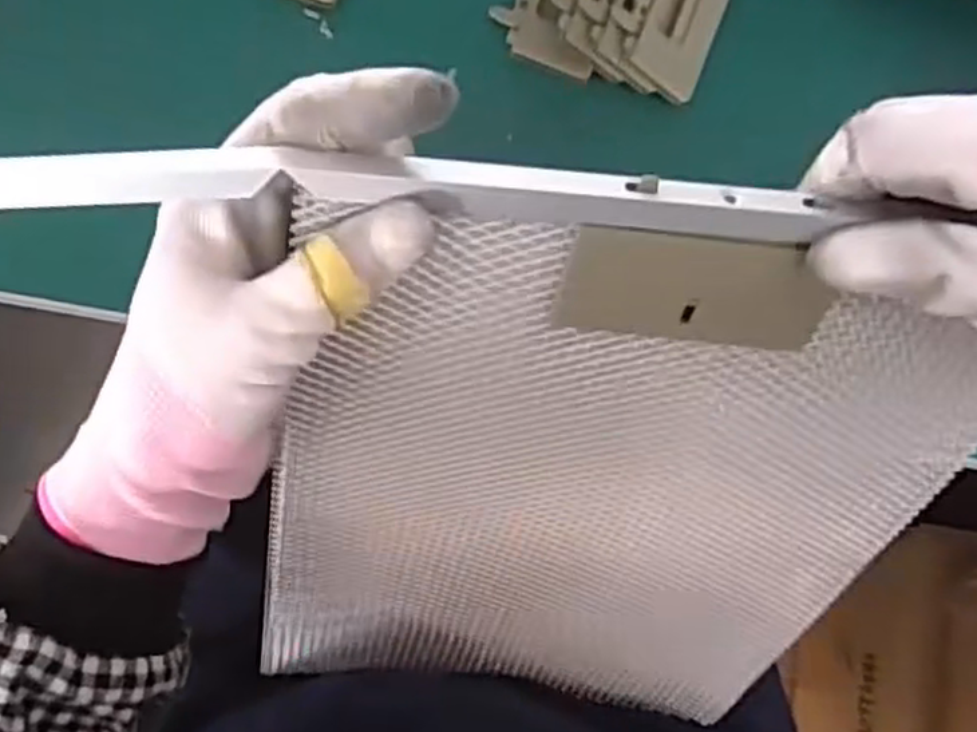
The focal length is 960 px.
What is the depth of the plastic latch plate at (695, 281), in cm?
30.4
